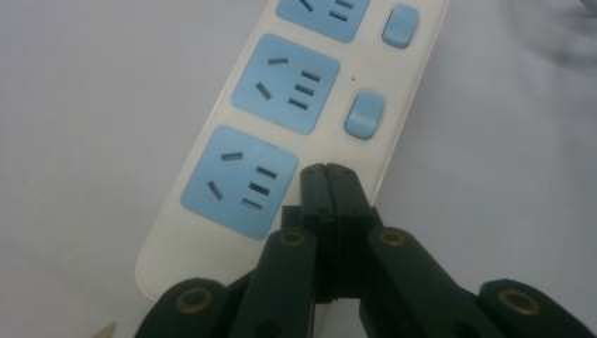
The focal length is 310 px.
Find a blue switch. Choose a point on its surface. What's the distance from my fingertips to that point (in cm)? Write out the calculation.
Where the fingertips would meet: at (322, 186), depth ≈ 11.2 cm
Blue switch: at (365, 113), depth ≈ 11.1 cm
Forward = object depth - fingertip depth = 11.1 - 11.2 = -0.1 cm
Right of the fingertips ≈ 1.6 cm
Down from the fingertips ≈ -2.7 cm
Straight-line distance = √(forward² + right² + down²) = √((-0.1)² + 1.6² + (-2.7)²) = 3.1 cm
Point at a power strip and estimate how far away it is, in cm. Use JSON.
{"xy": [311, 107], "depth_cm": 11.5}
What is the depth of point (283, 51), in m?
0.123
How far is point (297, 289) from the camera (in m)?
0.056
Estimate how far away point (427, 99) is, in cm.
15.6
